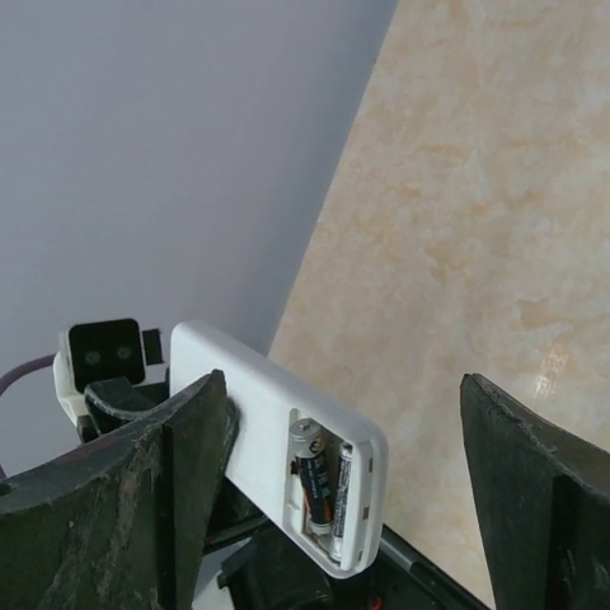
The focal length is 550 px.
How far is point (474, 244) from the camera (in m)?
0.54
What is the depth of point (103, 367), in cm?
31.5
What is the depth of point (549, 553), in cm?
8.3
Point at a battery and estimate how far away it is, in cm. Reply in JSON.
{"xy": [306, 432], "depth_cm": 17.9}
